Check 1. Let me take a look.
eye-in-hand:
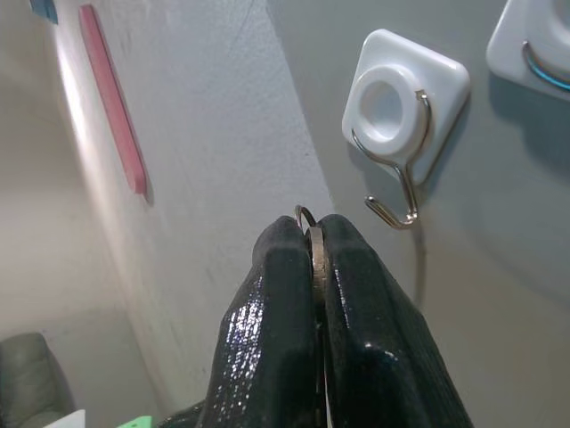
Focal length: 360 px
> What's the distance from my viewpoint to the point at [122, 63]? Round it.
about 0.45 meters
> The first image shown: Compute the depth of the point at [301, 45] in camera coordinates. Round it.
about 0.16 meters
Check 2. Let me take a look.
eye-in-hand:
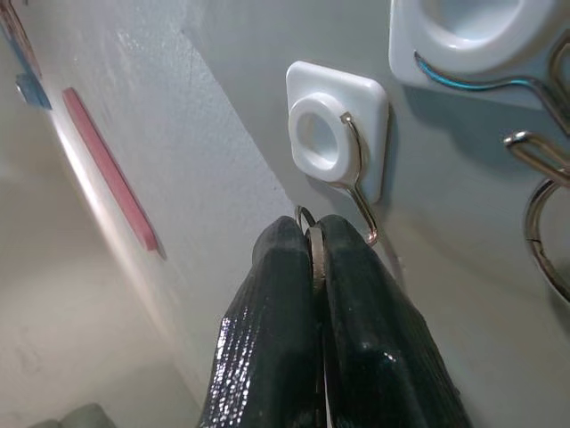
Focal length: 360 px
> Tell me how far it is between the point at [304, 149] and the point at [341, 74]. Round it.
about 0.03 meters
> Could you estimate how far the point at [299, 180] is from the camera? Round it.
about 0.15 meters
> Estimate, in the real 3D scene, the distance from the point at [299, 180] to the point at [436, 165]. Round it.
about 0.07 meters
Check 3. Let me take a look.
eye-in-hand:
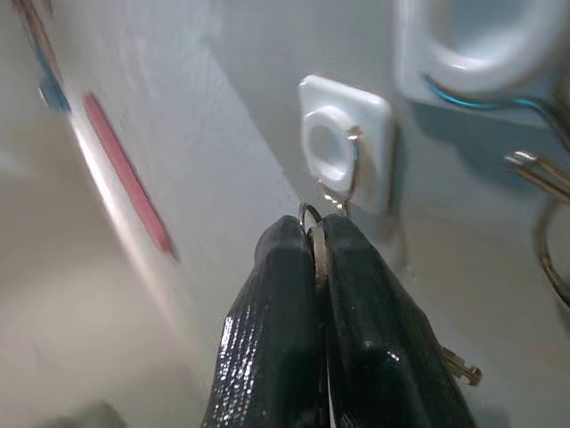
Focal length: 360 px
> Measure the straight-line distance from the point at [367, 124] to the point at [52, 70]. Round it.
about 1.00 meters
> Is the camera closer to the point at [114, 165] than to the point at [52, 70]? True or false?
true
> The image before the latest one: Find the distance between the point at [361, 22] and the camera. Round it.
about 0.09 meters
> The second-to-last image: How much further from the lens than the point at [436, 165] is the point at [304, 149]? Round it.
about 0.03 meters
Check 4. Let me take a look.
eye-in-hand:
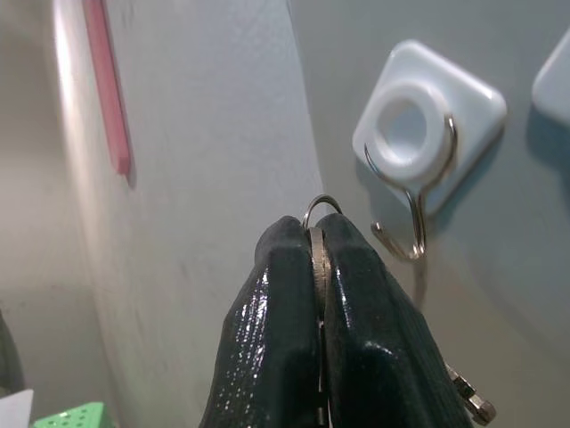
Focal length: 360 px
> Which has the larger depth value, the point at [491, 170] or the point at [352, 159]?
the point at [352, 159]
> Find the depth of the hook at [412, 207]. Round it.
about 0.11 meters
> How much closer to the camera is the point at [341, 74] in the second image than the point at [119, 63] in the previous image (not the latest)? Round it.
0.25 meters
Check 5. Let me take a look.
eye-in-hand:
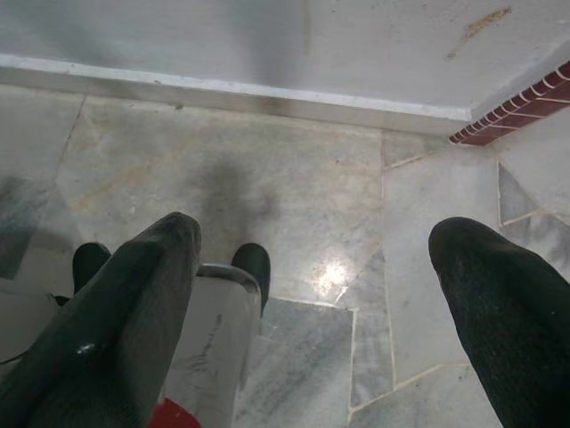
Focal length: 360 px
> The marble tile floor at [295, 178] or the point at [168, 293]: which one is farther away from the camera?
the marble tile floor at [295, 178]
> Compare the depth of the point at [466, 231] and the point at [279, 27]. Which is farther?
the point at [279, 27]
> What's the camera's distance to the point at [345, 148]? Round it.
about 0.65 meters
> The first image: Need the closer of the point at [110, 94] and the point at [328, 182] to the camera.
the point at [328, 182]
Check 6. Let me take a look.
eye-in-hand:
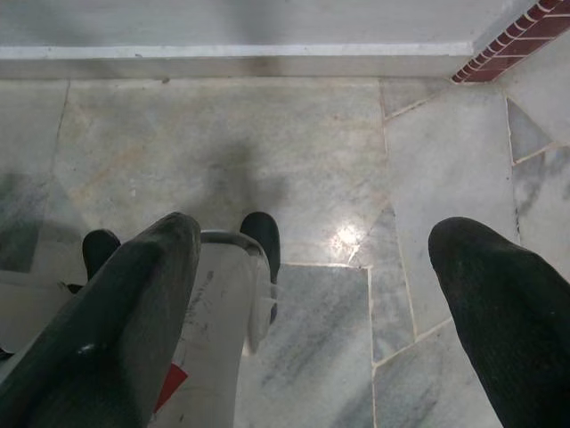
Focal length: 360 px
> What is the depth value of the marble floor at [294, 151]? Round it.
about 0.63 meters
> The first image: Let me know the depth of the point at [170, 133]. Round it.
about 0.36 meters
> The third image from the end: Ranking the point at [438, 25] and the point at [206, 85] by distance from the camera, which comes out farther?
the point at [206, 85]
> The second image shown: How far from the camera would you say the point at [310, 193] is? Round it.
about 0.15 meters
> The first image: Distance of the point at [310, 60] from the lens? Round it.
about 0.15 meters
